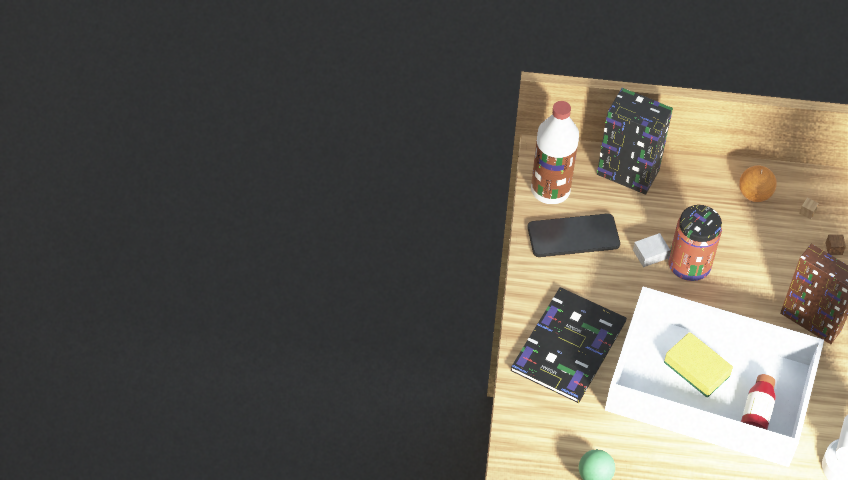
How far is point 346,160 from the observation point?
423.2 centimetres

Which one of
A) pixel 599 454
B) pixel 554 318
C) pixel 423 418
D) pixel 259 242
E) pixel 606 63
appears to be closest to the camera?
pixel 599 454

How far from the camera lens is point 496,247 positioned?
4093 millimetres

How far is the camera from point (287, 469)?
374.0cm

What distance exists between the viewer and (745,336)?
2.825 metres

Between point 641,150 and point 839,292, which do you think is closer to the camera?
point 839,292

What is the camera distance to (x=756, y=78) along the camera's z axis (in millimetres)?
4418

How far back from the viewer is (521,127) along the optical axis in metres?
3.083

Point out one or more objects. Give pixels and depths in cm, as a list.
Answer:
- box [818, 294]: 278.8 cm
- sponge [698, 364]: 278.9 cm

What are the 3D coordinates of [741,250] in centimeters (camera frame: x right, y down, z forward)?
(54.3, 1.8, 296.3)

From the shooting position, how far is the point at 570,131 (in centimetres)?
287.7

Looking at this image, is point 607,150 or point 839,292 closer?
point 839,292

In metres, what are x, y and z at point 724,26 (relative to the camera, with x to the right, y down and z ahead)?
(0.783, -0.556, 4.519)

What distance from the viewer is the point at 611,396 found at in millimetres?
2735

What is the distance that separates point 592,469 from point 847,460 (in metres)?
0.389

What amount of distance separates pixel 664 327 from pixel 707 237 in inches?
6.60

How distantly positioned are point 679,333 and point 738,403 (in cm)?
15.6

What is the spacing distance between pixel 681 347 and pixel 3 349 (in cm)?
174.6
